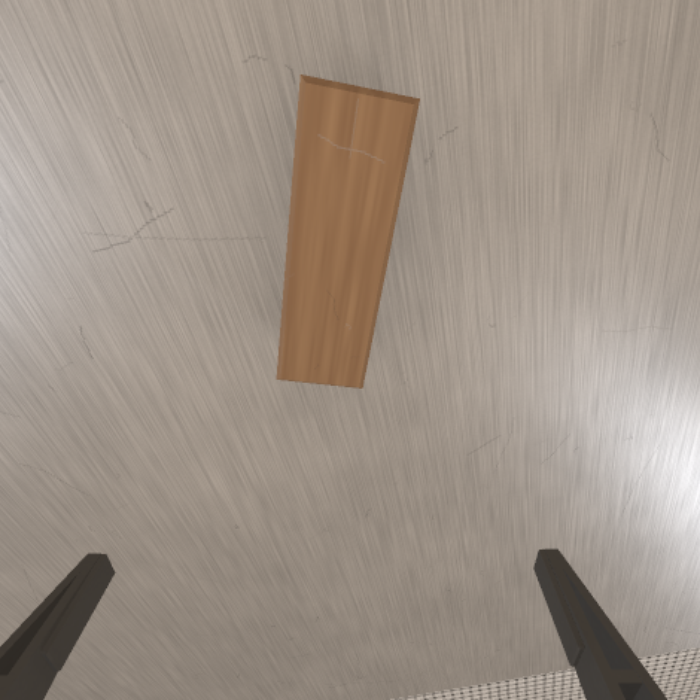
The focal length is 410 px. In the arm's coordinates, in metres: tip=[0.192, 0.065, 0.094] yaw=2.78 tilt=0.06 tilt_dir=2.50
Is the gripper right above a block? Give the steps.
Block: pixel (340, 227)
Where the gripper would land: (330, 360)
Gap right in the picture ≈ 0.006 m
Gap up in the picture ≈ 0.057 m
Picture right, in the arm's axes = (cos(yaw), sin(yaw)) = (cos(2.78), sin(2.78)) = (-0.935, 0.354)
Picture up, in the arm's axes = (-sin(yaw), cos(yaw)) = (-0.354, -0.935)
Move = gap right × picture right + gap up × picture up = 0.006 × (-0.935, 0.354) + 0.057 × (-0.354, -0.935) = (-0.026, -0.051) m
Goal = tip + move = (0.192, 0.065) + (-0.026, -0.051) = (0.166, 0.014) m
Length of the move = √((-0.026)² + (-0.051)²) = 0.057 m
Lined up (within 0.02 m)? 0.057 ≥ 0.02, so no
